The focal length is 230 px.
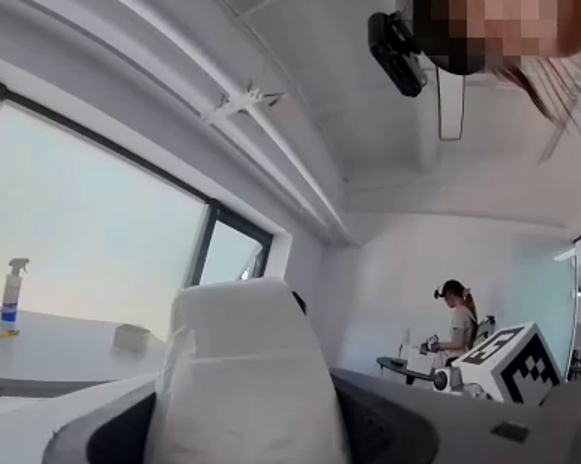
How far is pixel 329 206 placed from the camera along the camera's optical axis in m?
2.047

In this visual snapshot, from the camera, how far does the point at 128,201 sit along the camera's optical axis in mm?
1273

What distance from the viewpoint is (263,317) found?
3.64 inches

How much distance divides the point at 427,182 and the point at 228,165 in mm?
2615

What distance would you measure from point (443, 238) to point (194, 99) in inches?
114.02

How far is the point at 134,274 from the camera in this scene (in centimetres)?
129.4

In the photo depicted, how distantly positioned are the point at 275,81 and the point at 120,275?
2.074m

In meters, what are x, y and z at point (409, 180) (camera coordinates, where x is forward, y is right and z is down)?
(3.025, 1.624, -0.712)

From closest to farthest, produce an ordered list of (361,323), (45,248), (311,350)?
(311,350), (45,248), (361,323)

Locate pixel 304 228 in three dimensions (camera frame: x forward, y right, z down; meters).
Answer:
(2.705, 0.161, -0.037)

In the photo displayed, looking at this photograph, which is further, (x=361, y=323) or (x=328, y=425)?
(x=361, y=323)

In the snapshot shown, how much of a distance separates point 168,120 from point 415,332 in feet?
10.007

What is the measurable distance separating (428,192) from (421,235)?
0.588 meters

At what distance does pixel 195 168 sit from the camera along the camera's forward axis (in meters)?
1.357

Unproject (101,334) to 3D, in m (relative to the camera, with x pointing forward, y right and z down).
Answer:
(0.684, -0.786, 0.421)

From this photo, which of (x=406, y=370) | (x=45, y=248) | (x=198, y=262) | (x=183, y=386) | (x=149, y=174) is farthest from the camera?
(x=406, y=370)

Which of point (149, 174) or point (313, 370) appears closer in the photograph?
point (313, 370)

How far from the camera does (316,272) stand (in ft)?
10.064

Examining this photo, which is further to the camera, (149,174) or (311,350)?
(149,174)

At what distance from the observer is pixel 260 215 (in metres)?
2.032

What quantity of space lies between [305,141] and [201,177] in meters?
1.375

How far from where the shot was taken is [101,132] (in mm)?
1013

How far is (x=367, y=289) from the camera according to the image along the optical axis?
9.175 ft
